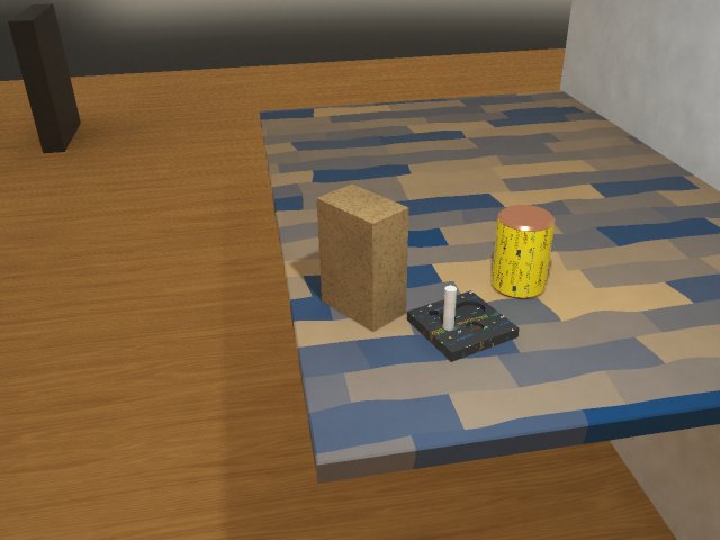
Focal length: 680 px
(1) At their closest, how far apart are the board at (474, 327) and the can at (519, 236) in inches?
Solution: 1.6 in
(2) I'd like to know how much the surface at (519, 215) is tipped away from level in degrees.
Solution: 0 degrees
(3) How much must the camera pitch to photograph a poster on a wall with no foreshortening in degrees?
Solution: 31 degrees
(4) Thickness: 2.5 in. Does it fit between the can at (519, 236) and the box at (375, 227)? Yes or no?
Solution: Yes
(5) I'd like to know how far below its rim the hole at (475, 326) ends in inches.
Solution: 0.2 in
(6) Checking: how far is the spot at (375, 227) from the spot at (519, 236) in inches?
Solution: 8.1 in
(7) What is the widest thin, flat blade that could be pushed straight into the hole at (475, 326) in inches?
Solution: 0.9 in
